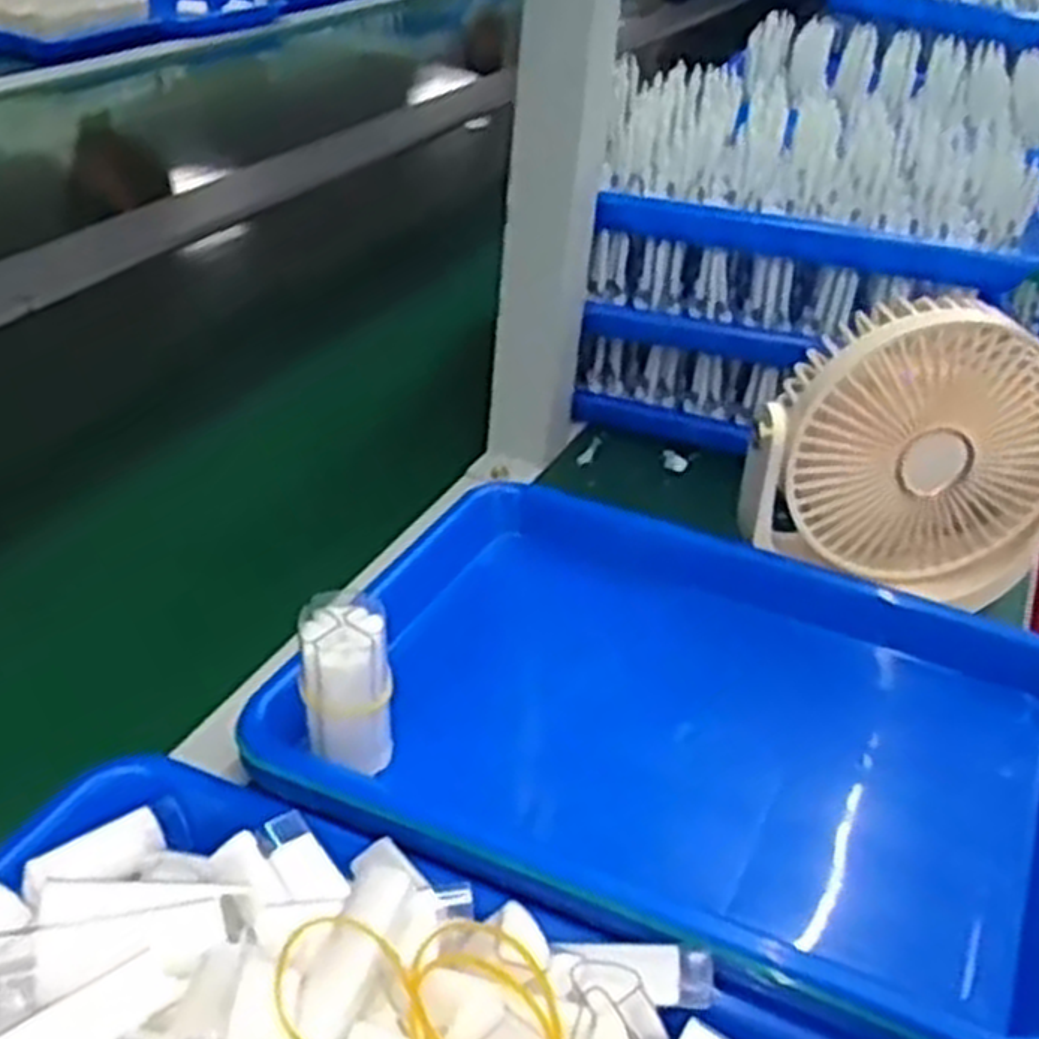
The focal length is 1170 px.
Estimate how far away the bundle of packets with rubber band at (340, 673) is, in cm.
47.3
